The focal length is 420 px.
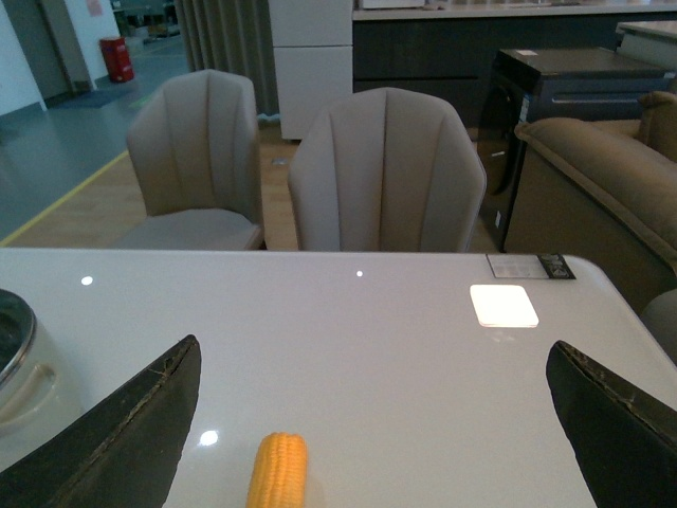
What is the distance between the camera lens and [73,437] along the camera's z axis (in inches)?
2.64

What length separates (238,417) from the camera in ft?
1.583

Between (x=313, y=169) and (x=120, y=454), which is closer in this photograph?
(x=120, y=454)

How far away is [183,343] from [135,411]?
2.2 cm

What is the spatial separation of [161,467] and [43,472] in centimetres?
2.5

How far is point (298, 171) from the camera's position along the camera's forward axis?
0.984 meters

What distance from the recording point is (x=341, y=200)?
1.030 meters

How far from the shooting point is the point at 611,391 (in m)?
0.080

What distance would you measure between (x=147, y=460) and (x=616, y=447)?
0.087m

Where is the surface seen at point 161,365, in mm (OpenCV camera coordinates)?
(-36, 22, 86)

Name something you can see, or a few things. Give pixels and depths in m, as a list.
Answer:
- cut-off yellow corn cob (278,470): 0.363 m

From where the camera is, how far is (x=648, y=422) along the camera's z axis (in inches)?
2.84

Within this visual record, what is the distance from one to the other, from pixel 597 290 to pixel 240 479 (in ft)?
2.023

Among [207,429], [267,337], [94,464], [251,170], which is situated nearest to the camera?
[94,464]

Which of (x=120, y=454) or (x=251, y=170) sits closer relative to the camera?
(x=120, y=454)

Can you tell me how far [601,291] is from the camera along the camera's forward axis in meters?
0.689

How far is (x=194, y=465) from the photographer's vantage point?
42.5cm

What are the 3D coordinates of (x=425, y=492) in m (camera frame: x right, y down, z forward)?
(0.085, 0.229, 0.411)
